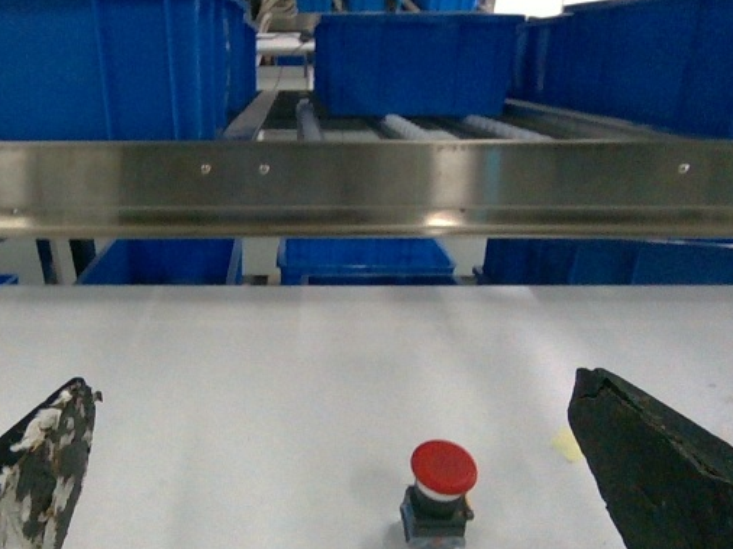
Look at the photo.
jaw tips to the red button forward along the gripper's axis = 6 inches
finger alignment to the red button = 3 inches to the right; 8 inches down
